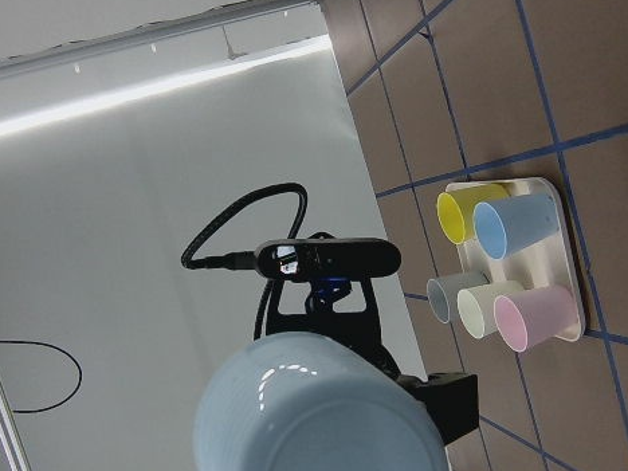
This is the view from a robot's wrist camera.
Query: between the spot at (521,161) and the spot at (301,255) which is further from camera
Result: The spot at (521,161).
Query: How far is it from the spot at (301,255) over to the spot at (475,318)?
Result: 60.9 cm.
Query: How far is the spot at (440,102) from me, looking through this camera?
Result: 101.2 cm.
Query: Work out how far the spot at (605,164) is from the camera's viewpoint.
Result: 68.3 cm.
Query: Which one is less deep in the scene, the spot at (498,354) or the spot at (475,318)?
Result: The spot at (475,318).
